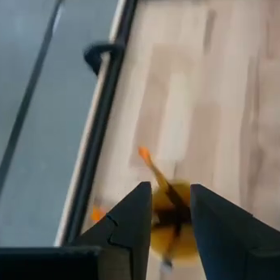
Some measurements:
The lateral shift required before the jaws line up with the black frame rail at <98, 121> is 92 millimeters left.
Along where the gripper points, the separation between its tips and the black frame rail at <98, 121> is 327 millimeters.
To point right at the cup at <169, 230>, the image-frame shift for the gripper is down.
